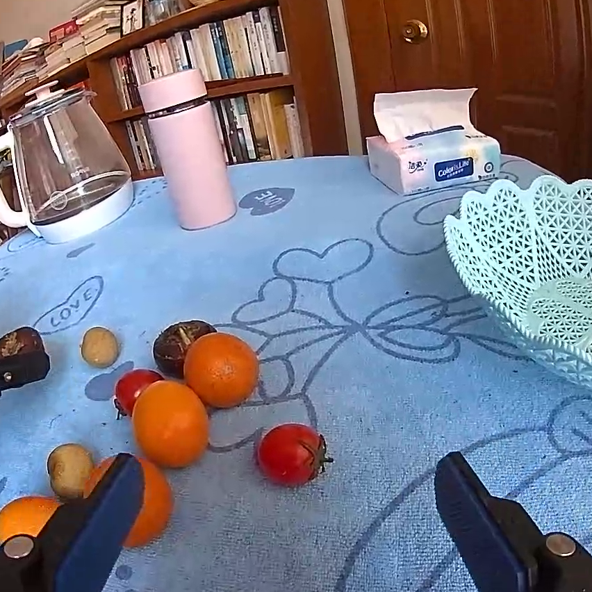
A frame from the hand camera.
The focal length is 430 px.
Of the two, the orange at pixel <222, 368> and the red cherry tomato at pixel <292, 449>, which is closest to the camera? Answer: The red cherry tomato
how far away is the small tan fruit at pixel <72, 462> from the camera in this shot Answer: 18.4 cm
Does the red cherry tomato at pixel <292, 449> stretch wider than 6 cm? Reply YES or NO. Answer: NO
